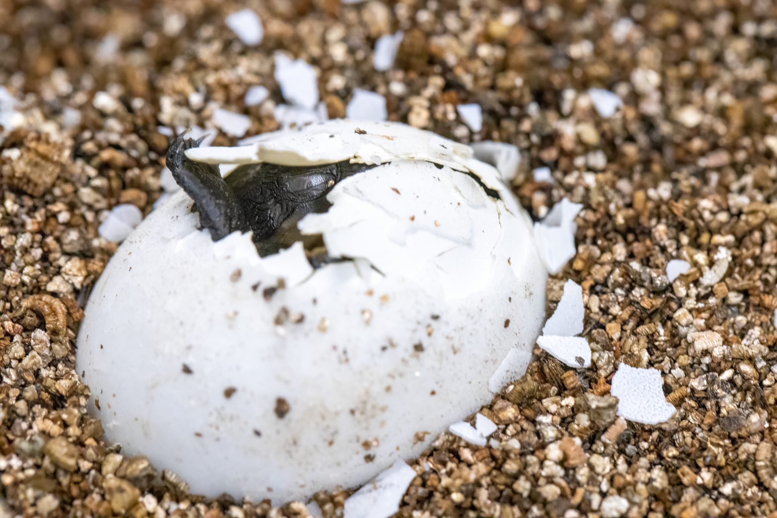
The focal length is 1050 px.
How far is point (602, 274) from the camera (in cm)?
12.1
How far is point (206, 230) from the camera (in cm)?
10.4
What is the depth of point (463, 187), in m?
0.11
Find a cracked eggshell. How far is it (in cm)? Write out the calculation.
Pixel: (314, 332)
Edge pixels: (96, 402), (539, 259)
Size in pixels = √((539 - 96)² + (402 - 259)²) = 466 px
Physical size ≈ 4.5 cm
Distance from the camera = focal length · physical size / size in pixels = 1050 · 4.5 / 466 = 10.1 cm
